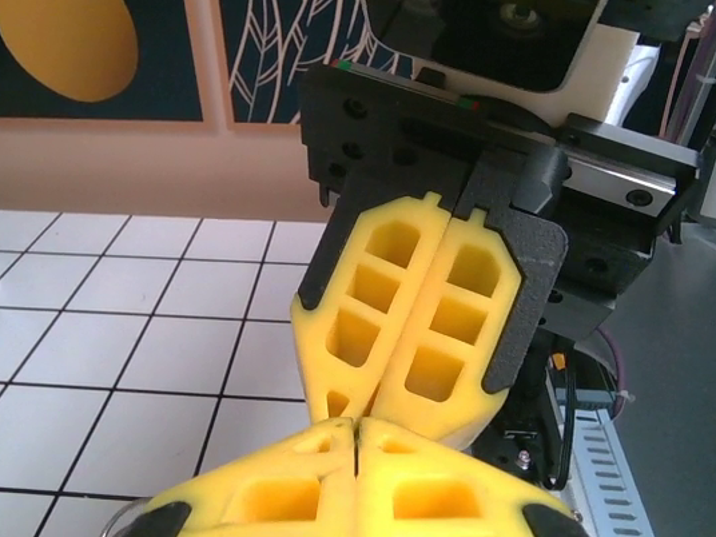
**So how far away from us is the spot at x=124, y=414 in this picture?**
454 mm

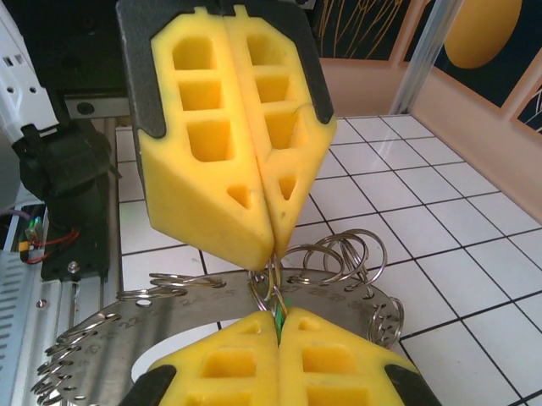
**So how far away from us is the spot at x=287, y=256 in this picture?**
463 mm

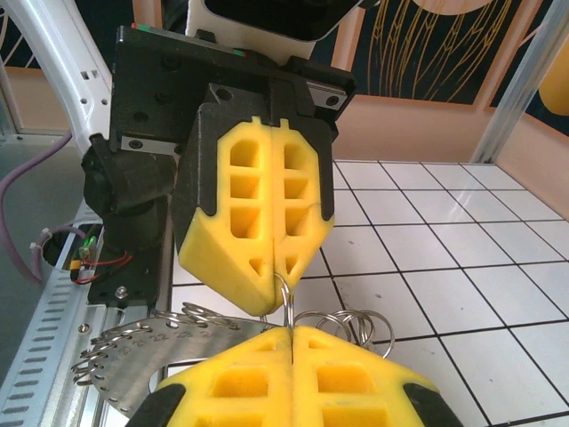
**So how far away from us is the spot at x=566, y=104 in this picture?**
690 mm

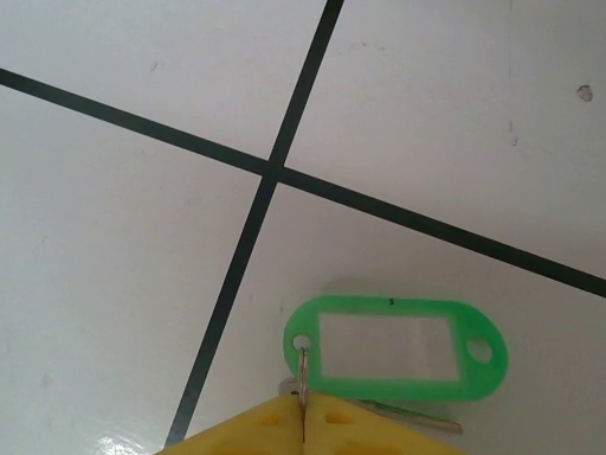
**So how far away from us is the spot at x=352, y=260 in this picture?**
110 mm

